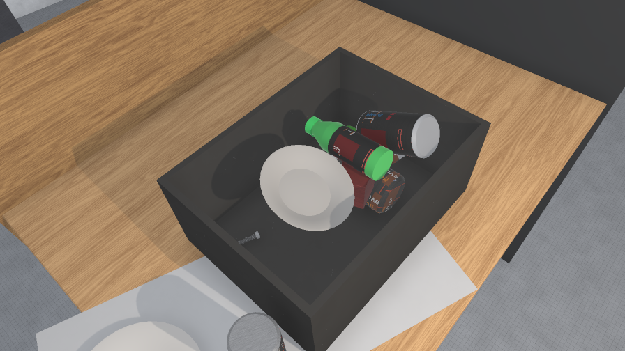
depth of the surface at 307,190: 65.9 centimeters
sensor-to-can located at 401,131 distance: 65.7 centimeters
sensor-to-plate located at 307,187 distance: 66.1 centimeters
the can located at 401,131 to the plate located at 307,187 straight line: 16.2 centimeters
the bottle located at 351,147 camera range: 66.0 centimeters
far object the surface at 139,322 vs the surface at 305,51: the surface at 305,51
depth of the surface at 383,345: 64.4 centimeters
